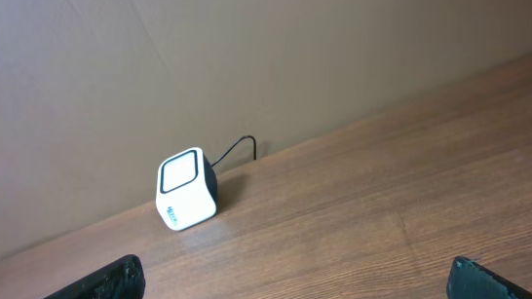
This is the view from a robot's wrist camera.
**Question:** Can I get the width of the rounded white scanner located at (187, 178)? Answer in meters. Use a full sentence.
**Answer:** A grasp on the rounded white scanner located at (187, 178) requires a jaw opening of about 0.102 m.

